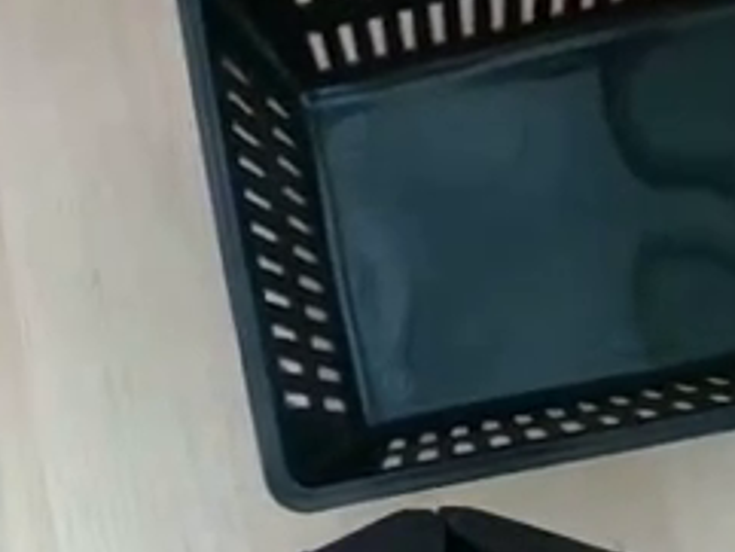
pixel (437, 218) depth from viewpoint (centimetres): 23.4
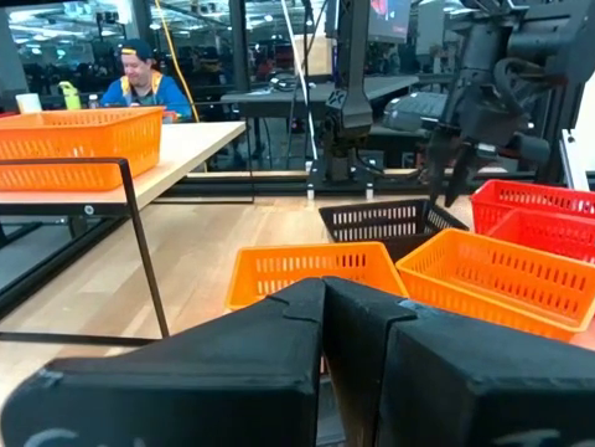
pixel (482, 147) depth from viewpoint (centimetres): 46.7
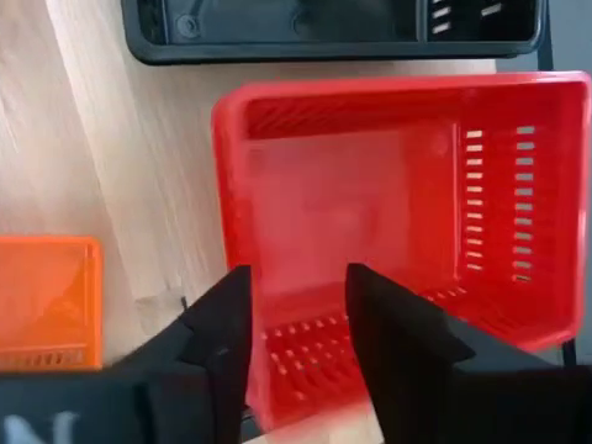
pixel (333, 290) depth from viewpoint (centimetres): 30.3
